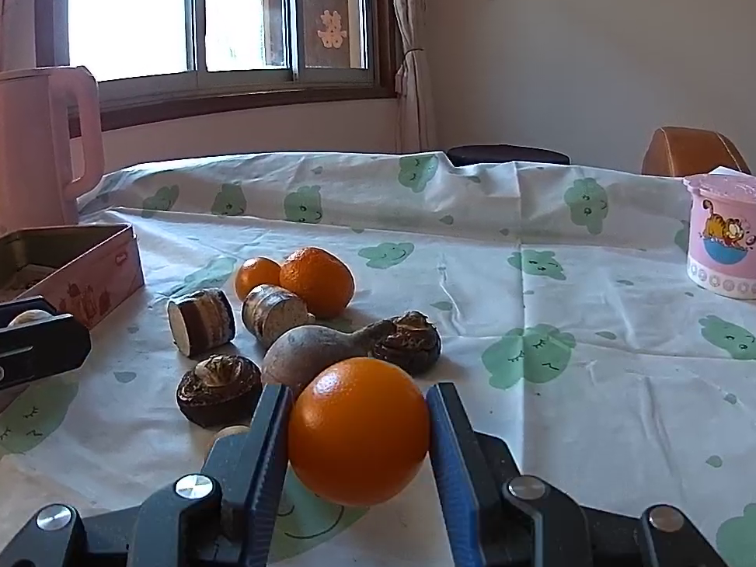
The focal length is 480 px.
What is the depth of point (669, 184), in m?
0.41
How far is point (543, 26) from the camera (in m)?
2.12
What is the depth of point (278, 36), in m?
1.86
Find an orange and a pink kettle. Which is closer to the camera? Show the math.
Orange: at (360, 419), depth ~ 10.3 cm
Pink kettle: at (32, 188), depth ~ 48.1 cm
Depths: 10.3 < 48.1
Closer: orange
